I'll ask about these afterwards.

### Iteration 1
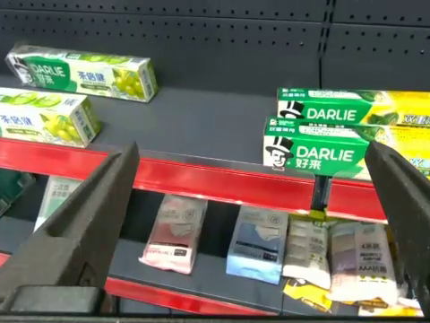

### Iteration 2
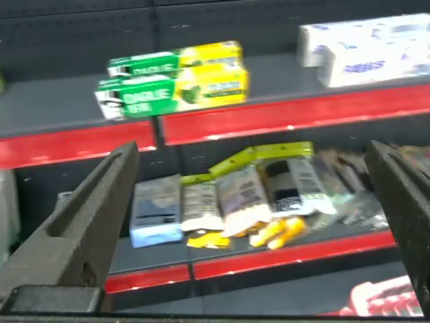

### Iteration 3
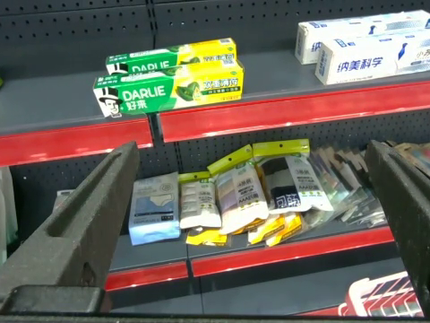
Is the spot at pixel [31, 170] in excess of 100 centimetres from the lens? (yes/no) no
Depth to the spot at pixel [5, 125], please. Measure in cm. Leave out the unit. 39.4
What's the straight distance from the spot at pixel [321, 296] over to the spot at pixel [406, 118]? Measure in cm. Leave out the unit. 63.1
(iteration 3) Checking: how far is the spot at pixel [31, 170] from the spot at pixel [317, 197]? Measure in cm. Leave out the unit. 74.6
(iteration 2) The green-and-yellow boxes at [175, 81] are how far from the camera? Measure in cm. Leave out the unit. 36.5
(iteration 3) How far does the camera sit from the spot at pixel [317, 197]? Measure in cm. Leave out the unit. 66.5
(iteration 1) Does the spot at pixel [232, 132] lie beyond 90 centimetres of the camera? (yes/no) no
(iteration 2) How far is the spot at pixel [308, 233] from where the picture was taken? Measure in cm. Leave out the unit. 68.3
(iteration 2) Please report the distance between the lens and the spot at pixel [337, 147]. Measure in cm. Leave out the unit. 87.8
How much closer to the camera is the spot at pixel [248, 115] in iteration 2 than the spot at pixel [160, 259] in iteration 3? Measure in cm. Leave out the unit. 29.7
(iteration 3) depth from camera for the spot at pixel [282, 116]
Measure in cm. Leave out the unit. 40.7
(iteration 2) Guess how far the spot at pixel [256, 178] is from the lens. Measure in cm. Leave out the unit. 74.5
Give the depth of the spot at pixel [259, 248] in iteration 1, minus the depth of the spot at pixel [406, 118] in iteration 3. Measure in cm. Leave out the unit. -21.1
